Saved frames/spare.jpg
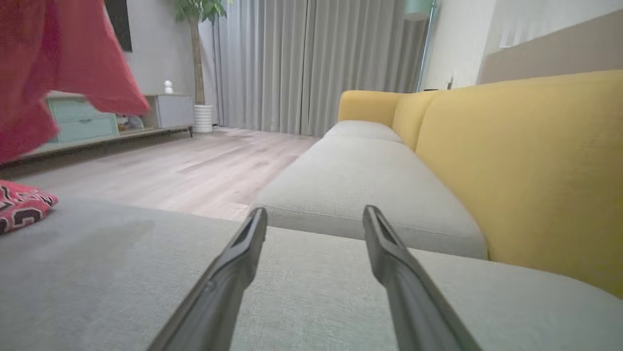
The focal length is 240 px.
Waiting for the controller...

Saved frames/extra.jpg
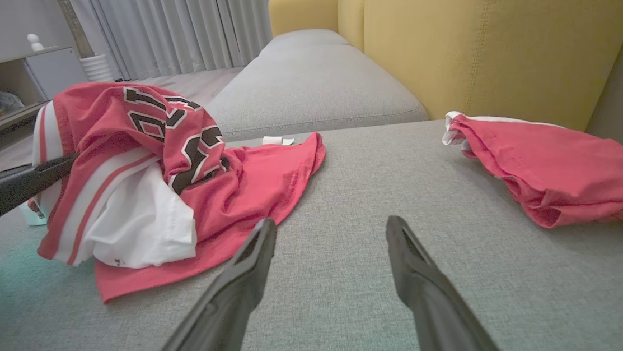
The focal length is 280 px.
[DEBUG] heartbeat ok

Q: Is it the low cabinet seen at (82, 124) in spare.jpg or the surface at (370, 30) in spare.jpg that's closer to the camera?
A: the low cabinet seen at (82, 124) in spare.jpg
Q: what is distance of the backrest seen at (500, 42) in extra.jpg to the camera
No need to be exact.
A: 0.5 metres
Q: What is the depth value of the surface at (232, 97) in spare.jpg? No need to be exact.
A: 3.7 metres
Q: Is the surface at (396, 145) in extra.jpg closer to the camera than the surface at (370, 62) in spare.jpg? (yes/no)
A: yes
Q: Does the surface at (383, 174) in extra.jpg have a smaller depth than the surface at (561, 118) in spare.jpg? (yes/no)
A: yes
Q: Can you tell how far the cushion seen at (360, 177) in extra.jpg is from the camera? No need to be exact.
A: 0.3 metres
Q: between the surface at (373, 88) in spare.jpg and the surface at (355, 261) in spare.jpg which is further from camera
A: the surface at (373, 88) in spare.jpg
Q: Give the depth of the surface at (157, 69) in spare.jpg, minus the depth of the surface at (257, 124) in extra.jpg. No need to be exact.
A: 2.0 metres
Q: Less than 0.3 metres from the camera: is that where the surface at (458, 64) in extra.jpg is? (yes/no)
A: no
